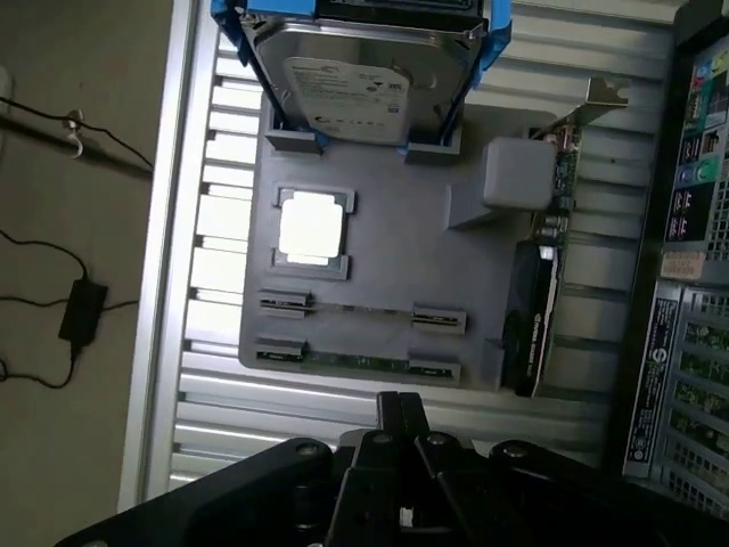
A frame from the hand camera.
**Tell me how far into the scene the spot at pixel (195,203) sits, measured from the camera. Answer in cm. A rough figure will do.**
Maybe 34 cm.

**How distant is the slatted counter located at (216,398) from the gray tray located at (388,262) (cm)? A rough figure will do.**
I'd say 17 cm.

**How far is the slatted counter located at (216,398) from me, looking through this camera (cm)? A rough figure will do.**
Roughly 34 cm from the viewpoint.

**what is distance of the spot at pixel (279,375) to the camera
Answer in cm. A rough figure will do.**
Its depth is about 34 cm.

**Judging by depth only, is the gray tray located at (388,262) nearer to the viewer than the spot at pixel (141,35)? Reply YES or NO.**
YES

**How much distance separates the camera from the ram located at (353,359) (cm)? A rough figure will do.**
Roughly 33 cm from the viewpoint.

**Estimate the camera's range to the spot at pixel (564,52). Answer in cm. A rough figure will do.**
Approximately 32 cm.

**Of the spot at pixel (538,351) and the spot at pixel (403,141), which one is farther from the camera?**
It would be the spot at pixel (403,141).

